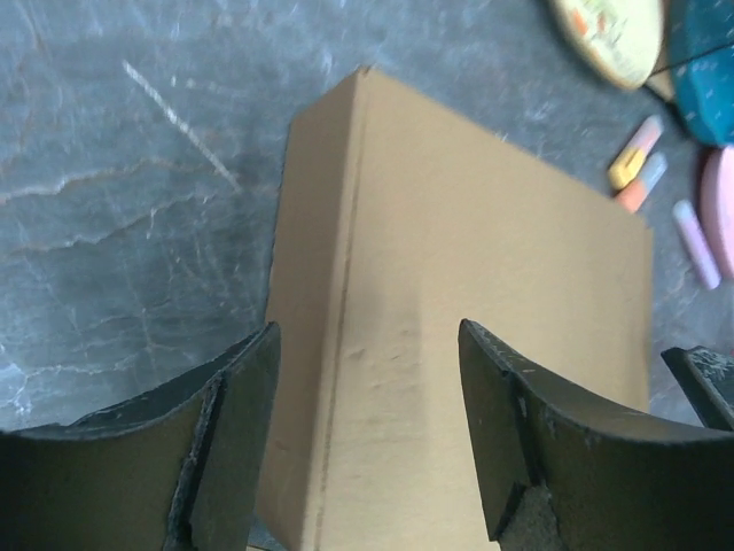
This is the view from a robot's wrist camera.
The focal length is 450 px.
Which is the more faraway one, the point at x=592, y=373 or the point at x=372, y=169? the point at x=592, y=373
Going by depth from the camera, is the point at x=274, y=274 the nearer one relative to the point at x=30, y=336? no
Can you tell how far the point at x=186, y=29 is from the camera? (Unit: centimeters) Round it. 20 cm
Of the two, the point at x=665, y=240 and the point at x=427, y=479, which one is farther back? the point at x=665, y=240
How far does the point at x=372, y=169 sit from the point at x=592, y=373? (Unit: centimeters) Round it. 18 cm
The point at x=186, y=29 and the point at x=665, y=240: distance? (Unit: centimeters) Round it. 50 cm
